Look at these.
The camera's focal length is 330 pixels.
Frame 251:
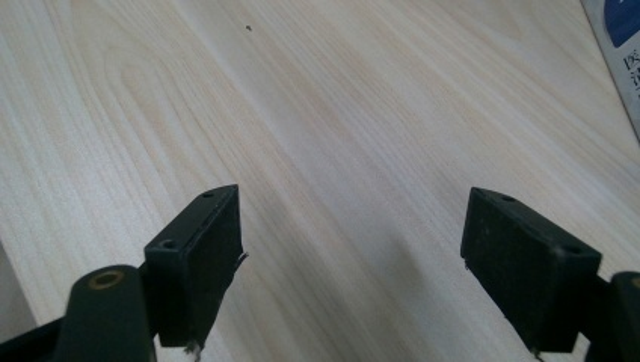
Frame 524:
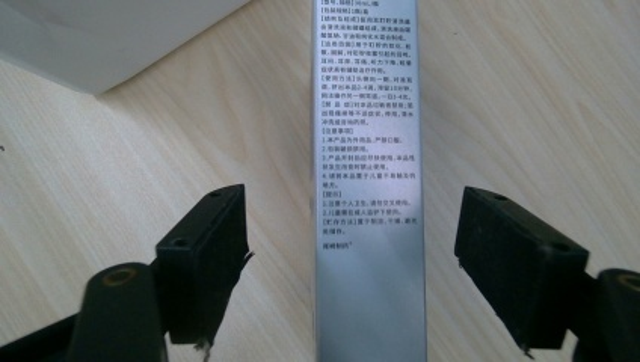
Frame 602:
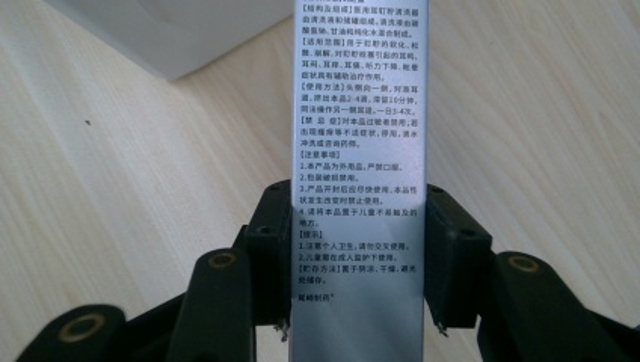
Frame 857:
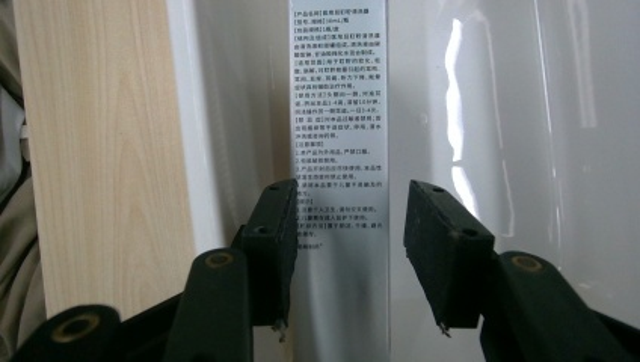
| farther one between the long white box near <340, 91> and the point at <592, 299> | point at <592, 299> |
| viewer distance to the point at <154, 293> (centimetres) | 22 |
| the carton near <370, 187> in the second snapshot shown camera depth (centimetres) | 11 |
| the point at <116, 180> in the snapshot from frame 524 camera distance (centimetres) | 19 |
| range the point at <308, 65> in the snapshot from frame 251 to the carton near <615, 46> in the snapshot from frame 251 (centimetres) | 15 |
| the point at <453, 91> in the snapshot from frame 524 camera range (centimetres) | 20 |
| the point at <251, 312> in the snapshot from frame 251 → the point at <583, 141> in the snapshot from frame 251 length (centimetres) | 16 |
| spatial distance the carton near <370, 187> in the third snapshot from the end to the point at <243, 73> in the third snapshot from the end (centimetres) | 13 |
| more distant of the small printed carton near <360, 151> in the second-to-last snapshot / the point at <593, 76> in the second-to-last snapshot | point at <593, 76> in the second-to-last snapshot |
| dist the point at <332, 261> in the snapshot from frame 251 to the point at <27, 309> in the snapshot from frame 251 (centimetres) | 11 |
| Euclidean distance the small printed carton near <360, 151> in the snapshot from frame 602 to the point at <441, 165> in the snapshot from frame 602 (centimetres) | 15 |
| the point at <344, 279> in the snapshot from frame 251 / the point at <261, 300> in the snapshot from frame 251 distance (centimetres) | 3 |
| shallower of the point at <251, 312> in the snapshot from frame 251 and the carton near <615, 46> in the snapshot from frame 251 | point at <251, 312> in the snapshot from frame 251 |
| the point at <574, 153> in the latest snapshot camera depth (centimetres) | 20 |
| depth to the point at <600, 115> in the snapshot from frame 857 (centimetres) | 20 |
